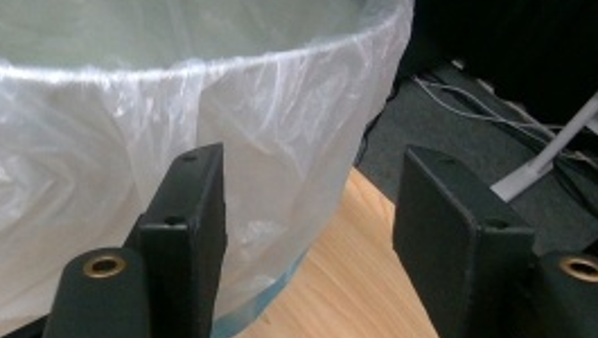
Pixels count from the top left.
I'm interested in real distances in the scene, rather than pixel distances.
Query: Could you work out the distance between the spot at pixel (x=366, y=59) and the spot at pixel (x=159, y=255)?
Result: Estimated: 10.9 cm.
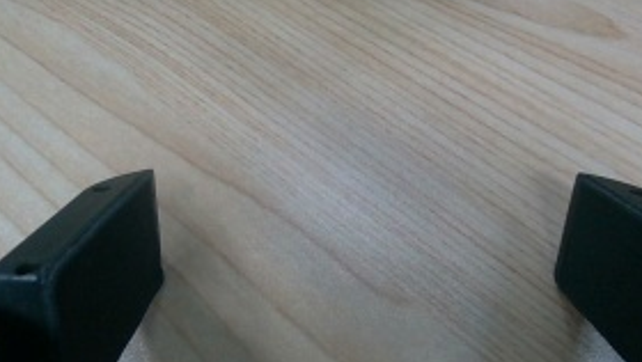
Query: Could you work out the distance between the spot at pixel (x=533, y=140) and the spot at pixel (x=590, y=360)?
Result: Estimated: 4.8 cm.
